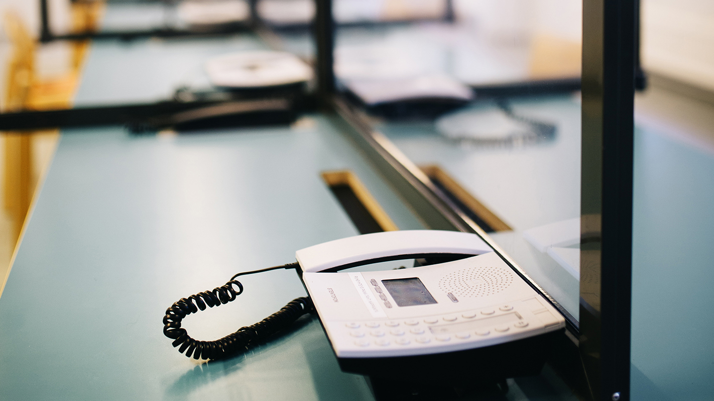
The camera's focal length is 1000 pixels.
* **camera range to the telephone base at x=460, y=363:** 38.2 inches
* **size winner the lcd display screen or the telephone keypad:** the telephone keypad
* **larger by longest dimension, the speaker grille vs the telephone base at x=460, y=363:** the telephone base
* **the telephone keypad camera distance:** 38.3 inches
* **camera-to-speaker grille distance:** 42.5 inches
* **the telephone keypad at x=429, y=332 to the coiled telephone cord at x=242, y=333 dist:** 9.7 inches
